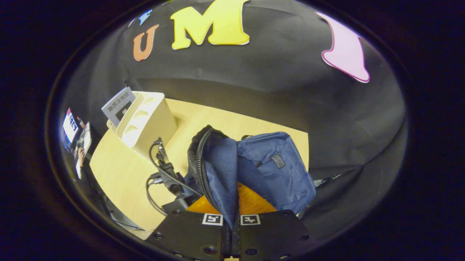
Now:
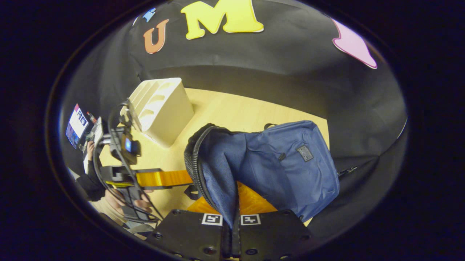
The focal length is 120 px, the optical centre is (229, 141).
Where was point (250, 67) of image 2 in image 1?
[232, 82]
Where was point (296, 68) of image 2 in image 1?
[278, 85]
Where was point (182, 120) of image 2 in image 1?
[165, 135]
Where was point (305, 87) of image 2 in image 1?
[286, 103]
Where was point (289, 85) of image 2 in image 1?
[270, 100]
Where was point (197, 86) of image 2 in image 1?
[181, 98]
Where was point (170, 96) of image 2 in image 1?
[154, 112]
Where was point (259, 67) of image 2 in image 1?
[241, 83]
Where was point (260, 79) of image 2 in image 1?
[242, 94]
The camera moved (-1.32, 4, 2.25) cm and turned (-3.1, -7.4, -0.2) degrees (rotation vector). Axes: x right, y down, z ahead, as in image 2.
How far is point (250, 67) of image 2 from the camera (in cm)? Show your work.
Match in image 1: (232, 82)
Lens distortion: too large to triangulate
Estimated depth ≈ 34.7 cm
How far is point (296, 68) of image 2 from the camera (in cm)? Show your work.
Match in image 1: (278, 85)
Lens distortion: too large to triangulate
Estimated depth ≈ 26.6 cm
